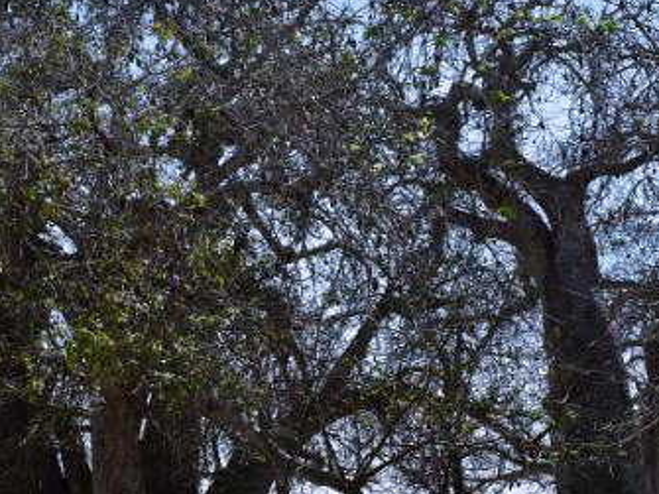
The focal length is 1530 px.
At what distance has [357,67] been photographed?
13420mm

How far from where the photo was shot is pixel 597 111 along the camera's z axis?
51.7ft

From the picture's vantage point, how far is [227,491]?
16868 mm

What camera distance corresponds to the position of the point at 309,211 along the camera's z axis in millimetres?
13279

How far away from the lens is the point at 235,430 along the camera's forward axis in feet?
42.6

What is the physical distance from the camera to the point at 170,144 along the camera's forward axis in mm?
12951

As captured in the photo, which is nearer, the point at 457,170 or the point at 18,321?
the point at 18,321

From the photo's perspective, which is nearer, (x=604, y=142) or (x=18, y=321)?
(x=18, y=321)

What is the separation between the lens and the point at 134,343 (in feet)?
37.7

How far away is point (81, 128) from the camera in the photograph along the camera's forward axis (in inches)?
464

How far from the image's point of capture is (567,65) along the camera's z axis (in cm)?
1573

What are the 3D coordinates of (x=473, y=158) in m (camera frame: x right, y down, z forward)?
(1.49, -0.92, 16.04)

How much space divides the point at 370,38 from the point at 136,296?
3778 mm

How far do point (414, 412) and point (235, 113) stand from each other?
11.1ft

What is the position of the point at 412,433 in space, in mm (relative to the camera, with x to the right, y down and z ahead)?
(777, 1764, 14516)

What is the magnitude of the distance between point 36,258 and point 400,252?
10.8 ft

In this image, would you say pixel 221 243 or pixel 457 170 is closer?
pixel 221 243

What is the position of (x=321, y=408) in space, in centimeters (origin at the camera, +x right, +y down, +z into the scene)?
(-7, 149, 1420)

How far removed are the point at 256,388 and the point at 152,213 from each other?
5.67 feet

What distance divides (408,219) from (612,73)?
3.22 metres

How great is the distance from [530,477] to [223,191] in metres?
4.83
